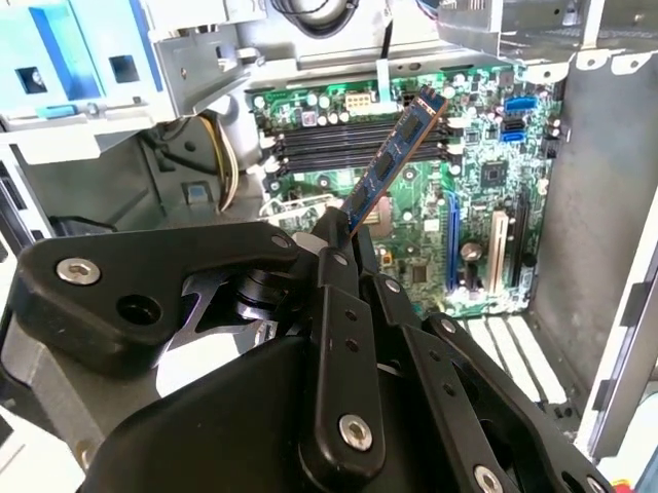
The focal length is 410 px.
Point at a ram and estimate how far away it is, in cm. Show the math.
Location: (396, 153)
Endpoints: (347, 214), (436, 94)
Apparent span = √((436 − 347)² + (214 − 94)²) = 149 px
Physical span ≈ 5.3 cm
Distance from the camera = focal length × physical span / apparent span = 410 × 5.3 / 149 = 14.6 cm
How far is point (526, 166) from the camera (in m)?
0.342
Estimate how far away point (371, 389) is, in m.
0.074
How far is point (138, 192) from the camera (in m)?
0.346
